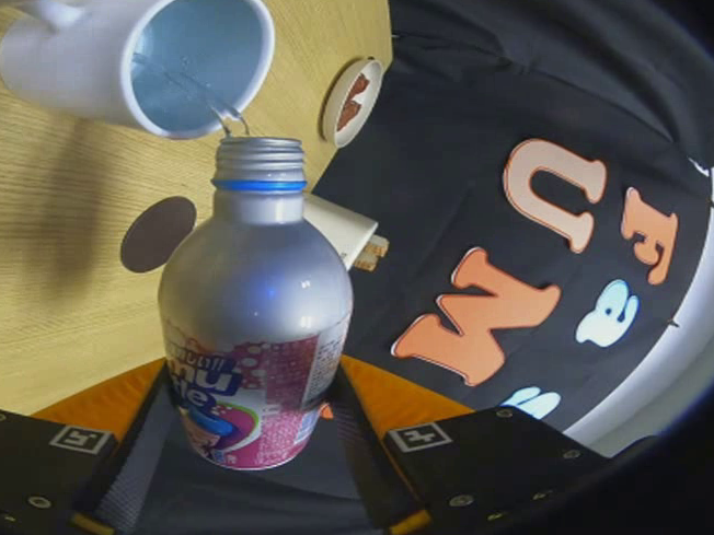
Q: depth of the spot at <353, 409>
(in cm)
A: roughly 10.8 cm
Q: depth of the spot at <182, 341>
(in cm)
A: roughly 9.8 cm
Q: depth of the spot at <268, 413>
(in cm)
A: roughly 11.3 cm
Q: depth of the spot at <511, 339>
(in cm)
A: roughly 74.9 cm
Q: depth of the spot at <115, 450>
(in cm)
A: roughly 6.2 cm
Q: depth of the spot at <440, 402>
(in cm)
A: roughly 11.0 cm
